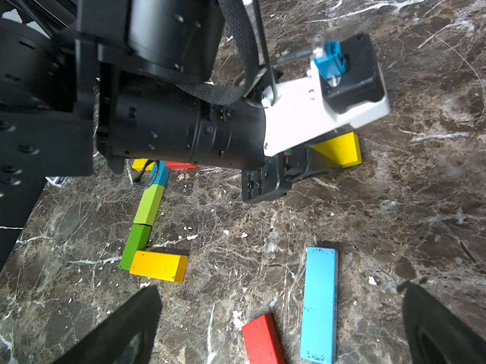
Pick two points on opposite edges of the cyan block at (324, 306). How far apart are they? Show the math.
True size ≈ 3.0 cm
Opposite edges: (303, 305), (337, 307)
Size in the image = √((337 − 303)² + (307 − 305)²) = 34 px
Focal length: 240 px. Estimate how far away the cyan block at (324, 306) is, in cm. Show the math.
Distance from the camera = focal length × true size / size in the image = 240 × 3.0 / 34 = 21.2 cm
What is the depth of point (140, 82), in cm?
14.9
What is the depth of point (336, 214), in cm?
25.6
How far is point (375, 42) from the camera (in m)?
0.32
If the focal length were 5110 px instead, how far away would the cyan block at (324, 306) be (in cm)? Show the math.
Distance from the camera = focal length × true size / size in the image = 5110 × 3.0 / 34 = 450.9 cm
